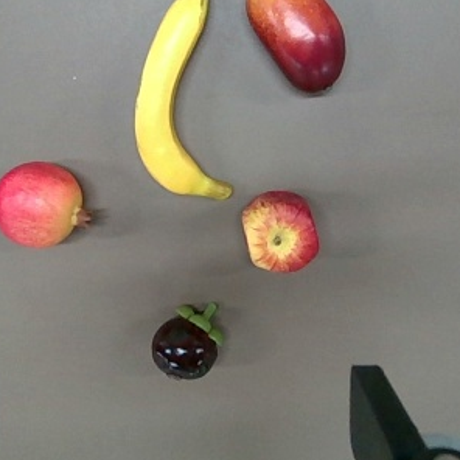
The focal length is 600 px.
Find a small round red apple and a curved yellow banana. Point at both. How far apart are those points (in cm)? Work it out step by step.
Small round red apple: pixel (277, 218), depth ≈ 51.2 cm
Curved yellow banana: pixel (167, 159), depth ≈ 53.8 cm
Difference across the image ≈ 10.8 cm
Depth difference = 53.8 - 51.2 = 2.6 cm
Total distance = √(difference across the image² + depth difference²) = √(10.8² + 2.6²) = 11.1 cm
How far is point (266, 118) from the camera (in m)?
0.559
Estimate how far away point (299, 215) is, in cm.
51.3
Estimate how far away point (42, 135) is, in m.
0.573
